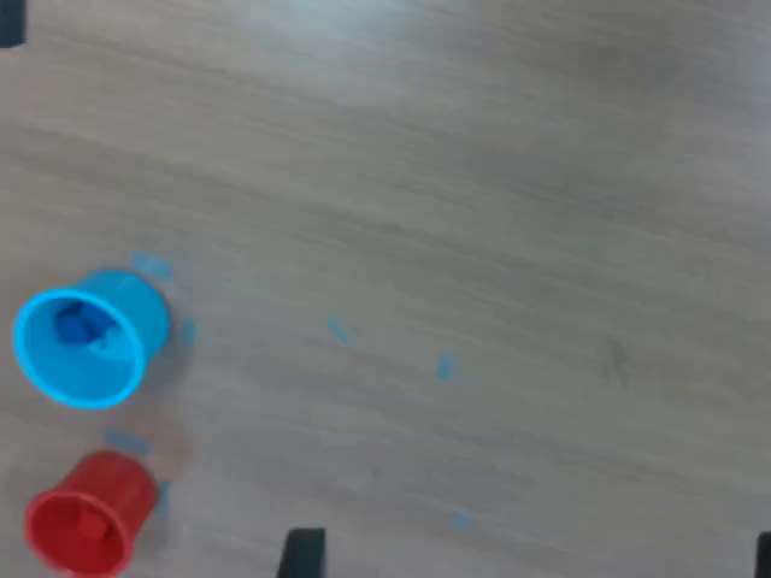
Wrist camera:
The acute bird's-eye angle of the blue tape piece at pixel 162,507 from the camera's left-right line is 85°.
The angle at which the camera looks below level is 68°.
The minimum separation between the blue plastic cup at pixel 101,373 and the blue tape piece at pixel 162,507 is 12.2 cm.
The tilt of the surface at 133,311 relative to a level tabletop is 83°.
